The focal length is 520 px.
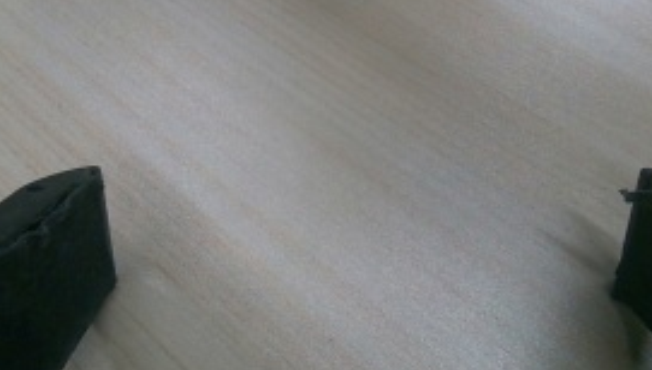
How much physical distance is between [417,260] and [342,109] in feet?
0.117

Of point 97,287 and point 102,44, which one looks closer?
point 97,287

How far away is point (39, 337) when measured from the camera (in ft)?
0.219

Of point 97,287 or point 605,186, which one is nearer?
point 97,287

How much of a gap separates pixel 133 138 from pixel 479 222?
7.3 cm

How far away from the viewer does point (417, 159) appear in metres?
0.109

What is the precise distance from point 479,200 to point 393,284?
0.025 metres

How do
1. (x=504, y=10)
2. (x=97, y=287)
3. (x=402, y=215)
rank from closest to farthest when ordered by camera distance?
(x=97, y=287), (x=402, y=215), (x=504, y=10)

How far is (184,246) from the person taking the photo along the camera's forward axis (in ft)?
0.330

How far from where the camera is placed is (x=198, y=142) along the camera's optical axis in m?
0.109

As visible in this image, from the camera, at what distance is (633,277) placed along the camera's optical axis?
3.26 inches

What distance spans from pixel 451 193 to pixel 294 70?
0.143ft

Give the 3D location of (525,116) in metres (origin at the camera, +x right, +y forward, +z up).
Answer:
(0.043, 0.113, 0.015)

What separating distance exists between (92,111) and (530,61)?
3.88 inches

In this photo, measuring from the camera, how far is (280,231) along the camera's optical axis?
0.335 feet

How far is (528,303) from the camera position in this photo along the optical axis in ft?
0.322

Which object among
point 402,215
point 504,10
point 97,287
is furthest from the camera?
point 504,10

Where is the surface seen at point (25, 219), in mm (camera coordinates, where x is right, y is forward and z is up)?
(-38, 65, -4)

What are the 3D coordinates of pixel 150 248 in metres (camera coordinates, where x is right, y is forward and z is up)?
(-0.034, 0.100, -0.012)

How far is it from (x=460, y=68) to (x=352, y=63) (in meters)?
0.025

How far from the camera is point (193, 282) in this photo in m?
0.098

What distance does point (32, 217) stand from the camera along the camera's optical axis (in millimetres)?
66
